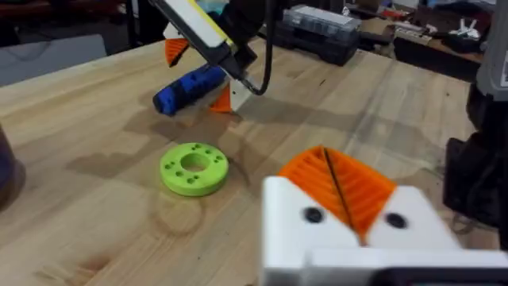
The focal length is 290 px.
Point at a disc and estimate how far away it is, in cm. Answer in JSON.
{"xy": [194, 166], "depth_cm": 39.9}
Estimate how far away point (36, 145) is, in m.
0.40
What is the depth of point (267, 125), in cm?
51.1
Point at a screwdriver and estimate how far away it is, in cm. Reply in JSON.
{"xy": [186, 87], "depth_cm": 51.7}
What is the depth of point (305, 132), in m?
0.51
